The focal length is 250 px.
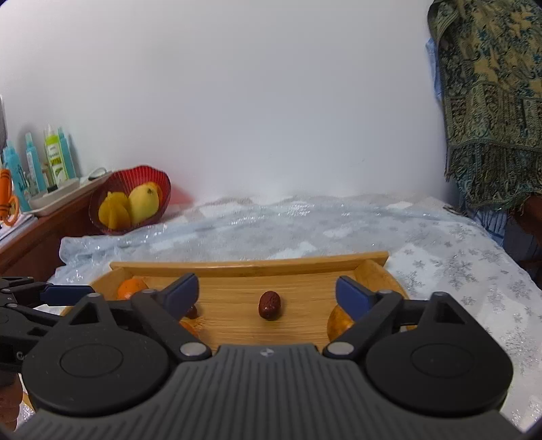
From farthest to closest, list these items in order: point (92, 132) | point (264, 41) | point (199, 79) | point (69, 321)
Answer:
point (92, 132) → point (199, 79) → point (264, 41) → point (69, 321)

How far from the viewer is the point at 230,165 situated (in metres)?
0.616

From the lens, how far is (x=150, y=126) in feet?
1.949

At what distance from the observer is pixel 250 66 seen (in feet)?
1.661

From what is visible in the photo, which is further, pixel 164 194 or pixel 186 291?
pixel 164 194

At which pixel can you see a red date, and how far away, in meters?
(270,305), 0.223 meters

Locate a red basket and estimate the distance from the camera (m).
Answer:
(142,176), 0.584 m

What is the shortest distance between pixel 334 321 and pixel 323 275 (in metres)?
0.102

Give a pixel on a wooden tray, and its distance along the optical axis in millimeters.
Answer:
(251, 267), 285 millimeters

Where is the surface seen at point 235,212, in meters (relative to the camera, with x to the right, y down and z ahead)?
(-0.065, -0.010, 0.498)

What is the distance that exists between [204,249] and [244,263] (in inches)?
4.57

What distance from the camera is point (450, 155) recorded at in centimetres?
46.0

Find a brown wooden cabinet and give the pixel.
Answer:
(41, 223)

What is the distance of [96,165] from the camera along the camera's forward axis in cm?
66.2

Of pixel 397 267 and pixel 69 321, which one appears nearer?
pixel 69 321

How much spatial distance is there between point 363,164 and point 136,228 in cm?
53.3

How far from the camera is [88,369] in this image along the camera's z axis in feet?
0.125

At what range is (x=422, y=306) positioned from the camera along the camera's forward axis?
0.250 ft

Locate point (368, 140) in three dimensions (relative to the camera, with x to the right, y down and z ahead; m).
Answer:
(0.234, -0.181, 0.545)

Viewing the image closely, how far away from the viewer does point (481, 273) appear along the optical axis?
236 millimetres

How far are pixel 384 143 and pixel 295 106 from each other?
0.756ft
